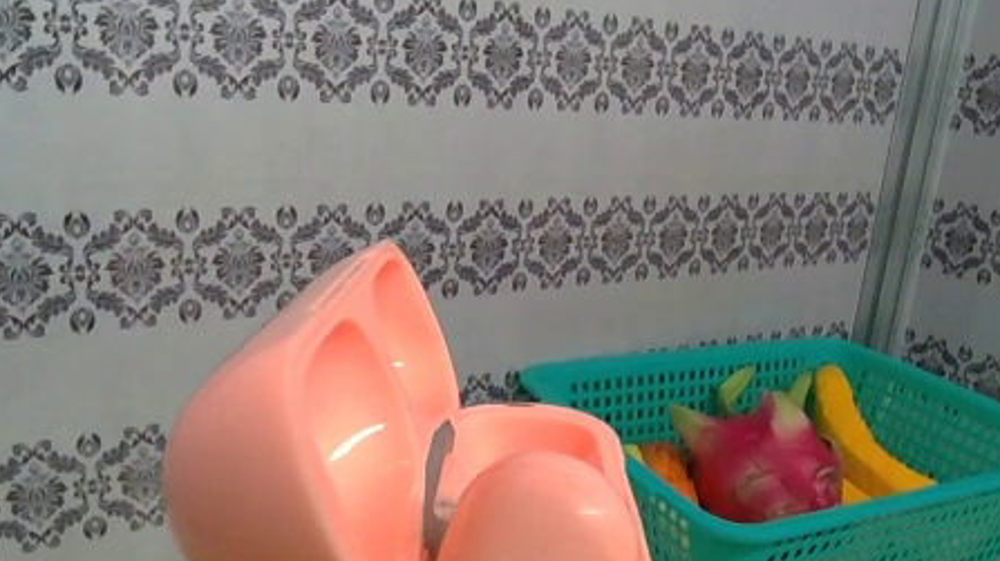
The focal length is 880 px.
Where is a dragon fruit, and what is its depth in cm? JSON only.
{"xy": [761, 461], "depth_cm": 60.1}
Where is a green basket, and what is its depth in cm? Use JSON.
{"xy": [989, 490], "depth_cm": 56.9}
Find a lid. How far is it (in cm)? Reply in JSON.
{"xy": [298, 461], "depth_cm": 5.2}
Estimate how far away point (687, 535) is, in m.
0.499
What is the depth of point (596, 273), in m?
0.700
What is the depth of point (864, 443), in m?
0.687
